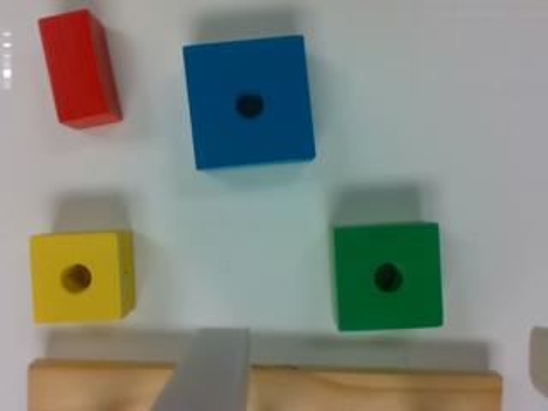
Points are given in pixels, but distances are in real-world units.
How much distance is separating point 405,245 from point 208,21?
0.181m

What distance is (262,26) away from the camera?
32.7cm

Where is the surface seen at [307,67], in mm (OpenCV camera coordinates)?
(18, -78, 300)

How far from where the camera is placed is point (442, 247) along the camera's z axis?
1.087 ft

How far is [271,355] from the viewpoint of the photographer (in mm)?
332

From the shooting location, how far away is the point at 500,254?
33.2 cm

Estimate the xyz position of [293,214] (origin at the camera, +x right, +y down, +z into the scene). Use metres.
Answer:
(0.012, 0.006, 0.330)

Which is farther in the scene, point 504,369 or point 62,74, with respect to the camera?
point 504,369

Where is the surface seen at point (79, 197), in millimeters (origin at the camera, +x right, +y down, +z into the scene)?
(-122, -4, 328)

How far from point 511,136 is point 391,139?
0.074 metres

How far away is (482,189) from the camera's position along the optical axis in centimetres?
33.0

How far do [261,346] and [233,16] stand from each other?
0.207 meters

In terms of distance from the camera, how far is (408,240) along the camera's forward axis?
30.0cm

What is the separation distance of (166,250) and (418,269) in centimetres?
15.3

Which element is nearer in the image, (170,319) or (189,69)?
(189,69)

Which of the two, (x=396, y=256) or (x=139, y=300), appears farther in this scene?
(x=139, y=300)

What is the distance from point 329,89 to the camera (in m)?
0.328

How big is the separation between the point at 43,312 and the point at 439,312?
8.87 inches

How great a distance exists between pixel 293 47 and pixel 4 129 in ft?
0.607

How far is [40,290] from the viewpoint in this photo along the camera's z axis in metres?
0.302

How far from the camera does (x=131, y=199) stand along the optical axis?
0.329 metres
